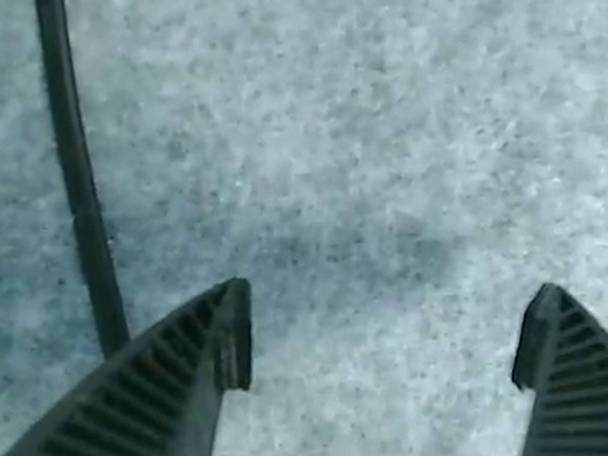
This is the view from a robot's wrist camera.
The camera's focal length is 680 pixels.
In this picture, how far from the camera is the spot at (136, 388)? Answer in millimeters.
97 mm, roughly.

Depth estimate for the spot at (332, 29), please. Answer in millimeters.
Close to 136 mm.

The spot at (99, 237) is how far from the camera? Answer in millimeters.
That's 136 mm.

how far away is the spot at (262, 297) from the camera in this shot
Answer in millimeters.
Roughly 141 mm from the viewpoint.

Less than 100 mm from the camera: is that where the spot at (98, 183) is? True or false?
false

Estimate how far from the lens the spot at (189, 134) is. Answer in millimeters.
It's about 137 mm away.

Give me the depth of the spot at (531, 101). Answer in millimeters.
It's roughly 139 mm from the lens.

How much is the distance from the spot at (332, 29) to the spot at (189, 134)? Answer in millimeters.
Approximately 36 mm.

